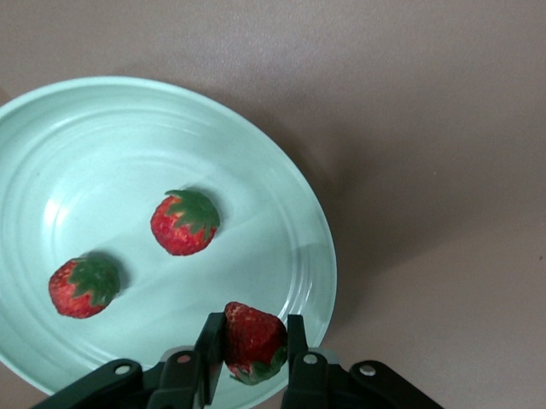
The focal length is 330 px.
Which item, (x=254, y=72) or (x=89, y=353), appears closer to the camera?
(x=254, y=72)

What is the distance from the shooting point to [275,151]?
14.4 cm

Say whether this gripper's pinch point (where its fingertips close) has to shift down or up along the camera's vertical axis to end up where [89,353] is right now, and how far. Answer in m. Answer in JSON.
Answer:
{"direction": "down", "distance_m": 0.026}

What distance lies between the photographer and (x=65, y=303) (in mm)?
161

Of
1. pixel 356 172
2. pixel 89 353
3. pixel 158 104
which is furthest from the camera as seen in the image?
pixel 89 353

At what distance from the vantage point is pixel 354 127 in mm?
165

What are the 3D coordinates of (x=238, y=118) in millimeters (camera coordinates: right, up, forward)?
(-16, 38, 138)

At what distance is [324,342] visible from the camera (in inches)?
8.15

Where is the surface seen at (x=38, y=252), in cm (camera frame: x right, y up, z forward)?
(-13.2, -2.5, 18.3)

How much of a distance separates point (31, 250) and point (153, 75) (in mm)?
119

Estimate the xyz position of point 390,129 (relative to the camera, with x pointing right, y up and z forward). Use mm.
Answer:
(57, 40, 165)

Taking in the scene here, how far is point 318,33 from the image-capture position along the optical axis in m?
0.151

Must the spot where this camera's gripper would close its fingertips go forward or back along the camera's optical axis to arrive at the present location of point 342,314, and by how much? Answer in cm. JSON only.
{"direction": "forward", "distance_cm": 3.6}

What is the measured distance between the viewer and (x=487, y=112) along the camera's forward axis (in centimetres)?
16.1

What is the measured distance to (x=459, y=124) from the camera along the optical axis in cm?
16.3

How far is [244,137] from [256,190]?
1.16 inches

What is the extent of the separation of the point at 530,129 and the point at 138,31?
0.642 feet

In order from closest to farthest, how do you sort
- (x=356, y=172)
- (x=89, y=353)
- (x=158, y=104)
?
(x=158, y=104), (x=356, y=172), (x=89, y=353)

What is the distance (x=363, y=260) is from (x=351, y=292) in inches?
0.87

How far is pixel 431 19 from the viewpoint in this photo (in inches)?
5.85

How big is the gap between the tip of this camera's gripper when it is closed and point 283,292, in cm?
3.0

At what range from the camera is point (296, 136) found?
167mm

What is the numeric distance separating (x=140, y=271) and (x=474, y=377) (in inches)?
8.75

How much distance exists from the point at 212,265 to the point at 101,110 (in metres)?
0.095

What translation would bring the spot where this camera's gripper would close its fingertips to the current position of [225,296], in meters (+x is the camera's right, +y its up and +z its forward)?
(-0.018, 0.012, 0.025)

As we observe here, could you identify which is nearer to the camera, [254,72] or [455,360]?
[254,72]

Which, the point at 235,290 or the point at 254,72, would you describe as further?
the point at 235,290
